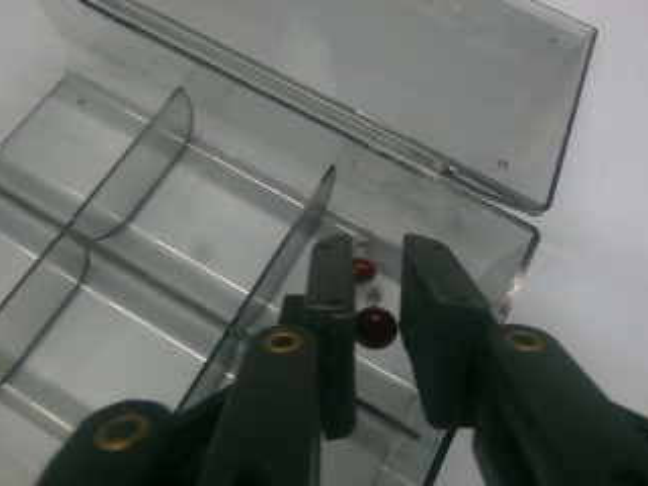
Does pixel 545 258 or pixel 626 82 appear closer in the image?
pixel 545 258

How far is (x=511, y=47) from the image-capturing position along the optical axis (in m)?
0.188

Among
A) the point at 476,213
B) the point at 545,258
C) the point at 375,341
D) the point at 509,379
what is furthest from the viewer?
the point at 545,258

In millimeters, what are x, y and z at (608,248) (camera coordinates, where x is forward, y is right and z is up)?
(166, 108, -2)

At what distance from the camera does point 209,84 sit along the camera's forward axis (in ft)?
0.472

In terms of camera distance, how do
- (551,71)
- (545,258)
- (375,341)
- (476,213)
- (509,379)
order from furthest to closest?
(551,71)
(545,258)
(476,213)
(375,341)
(509,379)

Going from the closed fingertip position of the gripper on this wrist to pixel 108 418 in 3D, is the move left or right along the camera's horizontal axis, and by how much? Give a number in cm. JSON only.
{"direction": "left", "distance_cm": 3.8}

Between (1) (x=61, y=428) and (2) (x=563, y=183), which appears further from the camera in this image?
(2) (x=563, y=183)

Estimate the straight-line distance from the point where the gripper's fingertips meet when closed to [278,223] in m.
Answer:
0.058

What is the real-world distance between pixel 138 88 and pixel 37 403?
117 millimetres

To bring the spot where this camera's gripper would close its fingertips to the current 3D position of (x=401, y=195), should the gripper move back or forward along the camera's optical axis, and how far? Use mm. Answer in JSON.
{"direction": "forward", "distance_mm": 30}

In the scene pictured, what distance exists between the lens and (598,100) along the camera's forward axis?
0.614ft

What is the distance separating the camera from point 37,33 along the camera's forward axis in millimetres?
185

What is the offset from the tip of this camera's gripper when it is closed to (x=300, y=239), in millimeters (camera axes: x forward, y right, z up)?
(43, -18, 8)

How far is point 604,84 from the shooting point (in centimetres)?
19.0

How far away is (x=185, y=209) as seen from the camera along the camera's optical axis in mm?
162

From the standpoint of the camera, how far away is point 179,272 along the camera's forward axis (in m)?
0.154

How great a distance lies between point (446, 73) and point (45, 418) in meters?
0.192

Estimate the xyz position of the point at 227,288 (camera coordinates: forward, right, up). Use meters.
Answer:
(0.153, -0.033, -0.016)

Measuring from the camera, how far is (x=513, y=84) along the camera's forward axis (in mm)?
181

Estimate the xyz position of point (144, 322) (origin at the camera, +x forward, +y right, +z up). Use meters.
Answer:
(0.149, -0.060, -0.027)

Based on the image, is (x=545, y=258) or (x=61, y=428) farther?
(x=545, y=258)

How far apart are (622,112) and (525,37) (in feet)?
0.172

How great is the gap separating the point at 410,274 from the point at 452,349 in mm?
21

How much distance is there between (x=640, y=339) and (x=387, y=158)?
0.378 ft

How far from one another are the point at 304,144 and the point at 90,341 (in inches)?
3.80

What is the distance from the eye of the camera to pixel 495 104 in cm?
17.8
